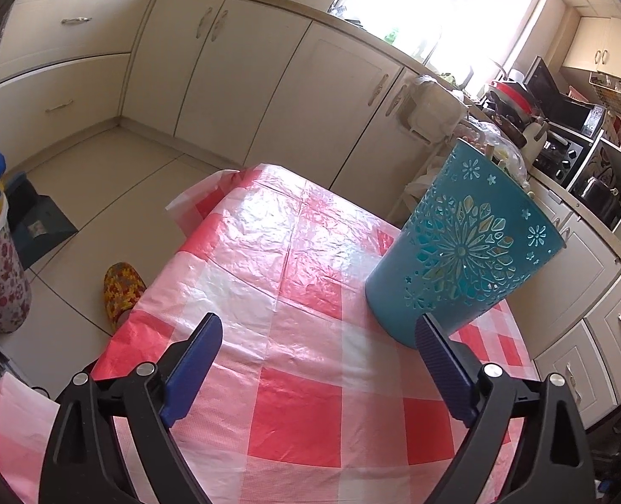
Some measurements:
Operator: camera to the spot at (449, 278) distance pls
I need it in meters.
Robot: It's roughly 0.163 meters from the lens.
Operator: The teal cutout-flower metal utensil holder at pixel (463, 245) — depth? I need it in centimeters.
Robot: About 15.0 centimeters.
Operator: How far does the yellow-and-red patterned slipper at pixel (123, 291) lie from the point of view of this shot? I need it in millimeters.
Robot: It's 434 millimeters away.
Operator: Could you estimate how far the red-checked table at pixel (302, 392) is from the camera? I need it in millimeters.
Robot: Estimated at 140 millimeters.
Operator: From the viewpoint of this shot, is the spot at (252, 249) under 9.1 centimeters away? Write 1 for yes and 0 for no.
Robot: 0
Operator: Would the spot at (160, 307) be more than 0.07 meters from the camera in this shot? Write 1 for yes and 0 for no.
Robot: 1
